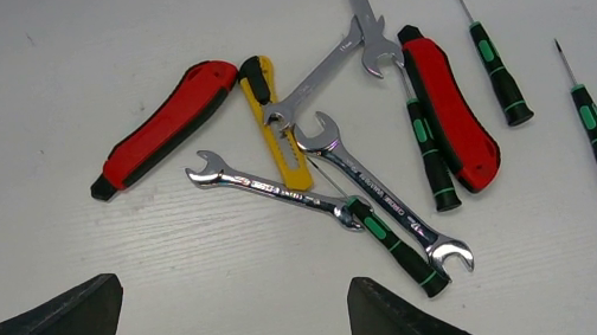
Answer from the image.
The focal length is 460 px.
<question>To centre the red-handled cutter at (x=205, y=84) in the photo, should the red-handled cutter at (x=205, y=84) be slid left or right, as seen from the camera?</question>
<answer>right</answer>
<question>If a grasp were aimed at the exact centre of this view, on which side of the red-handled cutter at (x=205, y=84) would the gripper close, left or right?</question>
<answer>right</answer>
